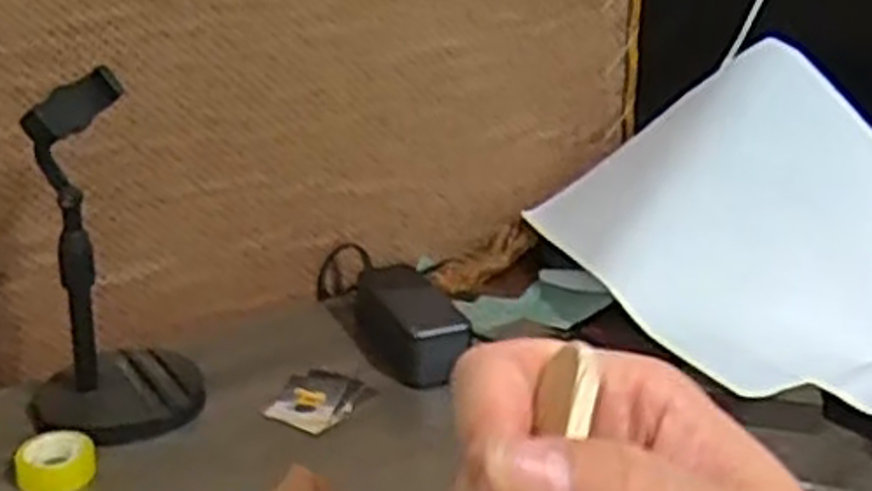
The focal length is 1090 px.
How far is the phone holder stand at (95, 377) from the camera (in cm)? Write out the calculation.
Edges: (50, 90), (145, 440)
Real span ~ 26.5 cm
Span in the image = sqrt((145 - 50)**2 + (440 - 90)**2) = 363 px
Distance from the camera = focal length * real span / span in the image = 1090 * 26.5 / 363 = 79.6 cm
